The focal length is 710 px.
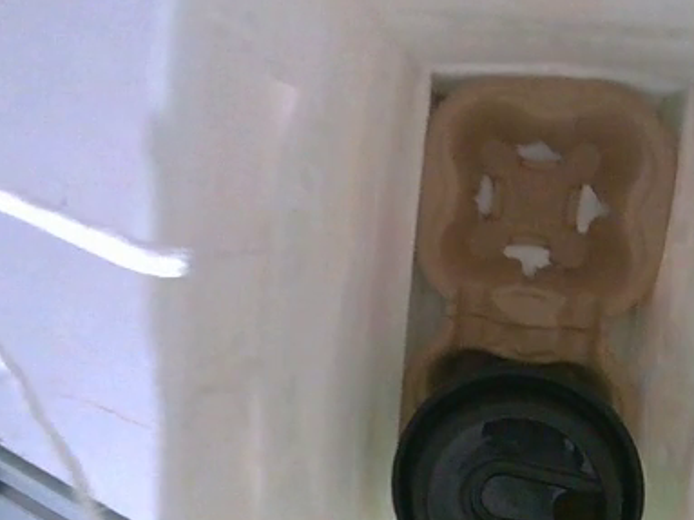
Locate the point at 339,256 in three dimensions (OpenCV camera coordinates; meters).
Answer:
(-0.002, -0.001, 0.204)

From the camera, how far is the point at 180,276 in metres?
0.118

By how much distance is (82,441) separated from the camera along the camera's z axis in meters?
0.411

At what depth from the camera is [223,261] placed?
0.134m

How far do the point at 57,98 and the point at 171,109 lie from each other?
0.325 meters

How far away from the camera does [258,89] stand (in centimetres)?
13.9

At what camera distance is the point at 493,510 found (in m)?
0.237

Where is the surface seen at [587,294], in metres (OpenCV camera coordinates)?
(0.106, 0.015, 0.306)

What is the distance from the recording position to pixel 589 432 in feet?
0.754

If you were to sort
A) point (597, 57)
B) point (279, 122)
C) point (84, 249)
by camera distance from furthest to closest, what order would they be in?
point (84, 249) → point (597, 57) → point (279, 122)

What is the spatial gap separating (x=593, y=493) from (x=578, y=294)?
0.102 m

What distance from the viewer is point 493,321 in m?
0.312

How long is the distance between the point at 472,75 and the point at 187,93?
0.675 feet

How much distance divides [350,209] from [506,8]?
2.88 inches

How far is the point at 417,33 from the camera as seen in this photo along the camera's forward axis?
239 mm

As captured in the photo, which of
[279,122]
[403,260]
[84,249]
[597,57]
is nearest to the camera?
[279,122]

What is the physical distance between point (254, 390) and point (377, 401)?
0.122 metres

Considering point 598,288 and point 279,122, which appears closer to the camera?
point 279,122

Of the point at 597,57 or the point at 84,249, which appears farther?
the point at 84,249

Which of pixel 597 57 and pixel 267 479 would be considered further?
pixel 597 57

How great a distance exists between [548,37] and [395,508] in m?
0.168

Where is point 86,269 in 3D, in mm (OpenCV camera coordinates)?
(-144, 6, 404)

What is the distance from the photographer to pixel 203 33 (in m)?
0.116
